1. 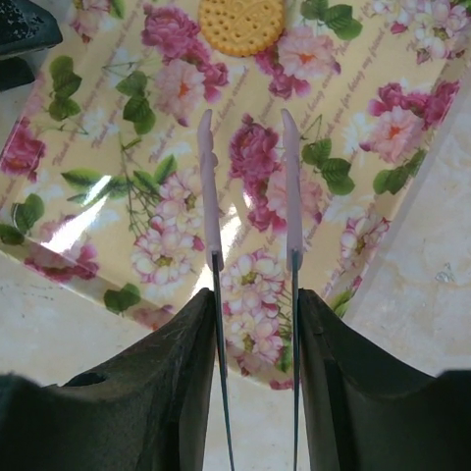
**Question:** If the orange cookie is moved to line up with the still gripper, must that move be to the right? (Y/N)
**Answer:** Y.

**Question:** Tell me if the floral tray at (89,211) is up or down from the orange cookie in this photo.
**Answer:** down

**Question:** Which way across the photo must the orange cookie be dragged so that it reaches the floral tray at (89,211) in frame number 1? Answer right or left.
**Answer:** left

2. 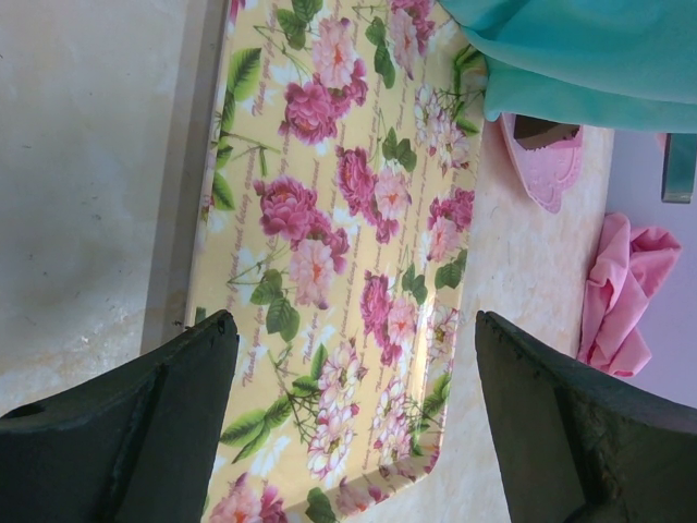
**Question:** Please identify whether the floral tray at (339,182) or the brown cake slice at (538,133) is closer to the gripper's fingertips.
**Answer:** floral tray

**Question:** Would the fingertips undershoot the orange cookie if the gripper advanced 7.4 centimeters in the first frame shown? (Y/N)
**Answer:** Y.

